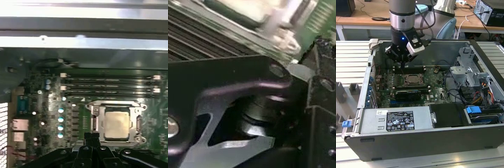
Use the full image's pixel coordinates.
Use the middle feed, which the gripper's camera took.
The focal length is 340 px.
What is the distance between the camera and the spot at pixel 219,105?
95 mm

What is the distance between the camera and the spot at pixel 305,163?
76 mm

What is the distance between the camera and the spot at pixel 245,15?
217 mm

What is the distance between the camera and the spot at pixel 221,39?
234 mm

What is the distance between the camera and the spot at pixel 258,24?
220 mm

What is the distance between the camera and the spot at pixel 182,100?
82 mm

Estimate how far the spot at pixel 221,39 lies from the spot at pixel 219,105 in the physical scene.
144 mm

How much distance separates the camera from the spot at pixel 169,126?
73 mm

